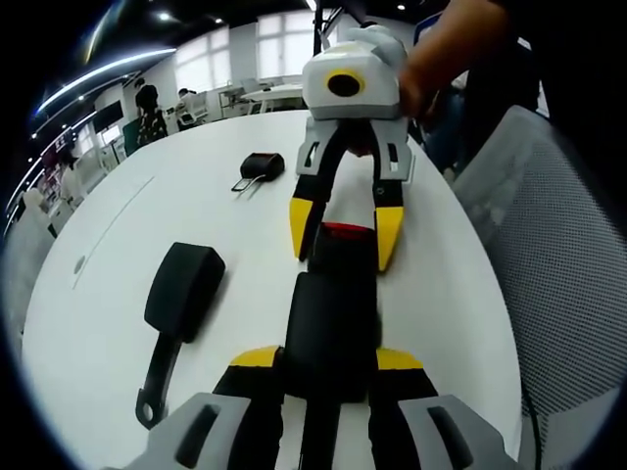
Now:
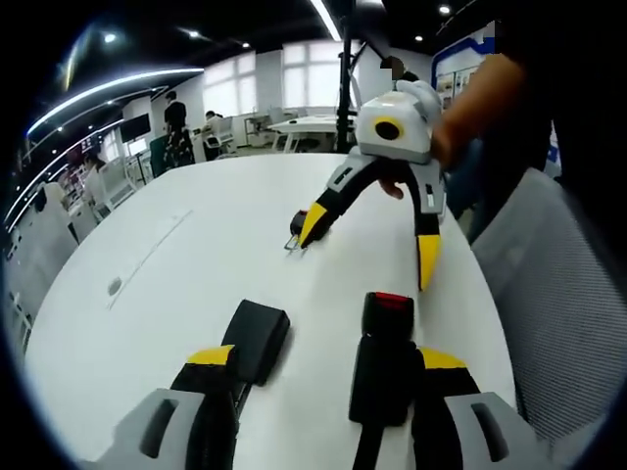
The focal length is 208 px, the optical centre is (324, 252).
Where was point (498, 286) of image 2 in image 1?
[486, 231]
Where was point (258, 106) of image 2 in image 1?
[232, 79]
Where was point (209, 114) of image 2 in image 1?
[182, 91]
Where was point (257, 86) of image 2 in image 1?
[231, 60]
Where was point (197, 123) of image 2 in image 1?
[170, 103]
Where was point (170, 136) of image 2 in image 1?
[143, 118]
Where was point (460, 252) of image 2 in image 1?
[440, 193]
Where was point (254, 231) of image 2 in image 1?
[206, 183]
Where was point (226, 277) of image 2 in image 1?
[172, 230]
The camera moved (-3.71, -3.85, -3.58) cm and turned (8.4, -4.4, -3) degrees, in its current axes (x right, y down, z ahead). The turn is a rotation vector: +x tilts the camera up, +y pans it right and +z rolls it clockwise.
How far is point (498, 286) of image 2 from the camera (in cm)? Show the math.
In image 1: (486, 231)
Lens distortion: too large to triangulate
Depth ≈ 22.8 cm
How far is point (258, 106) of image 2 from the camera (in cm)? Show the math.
In image 1: (232, 79)
Lens distortion: too large to triangulate
Depth ≈ 319.7 cm
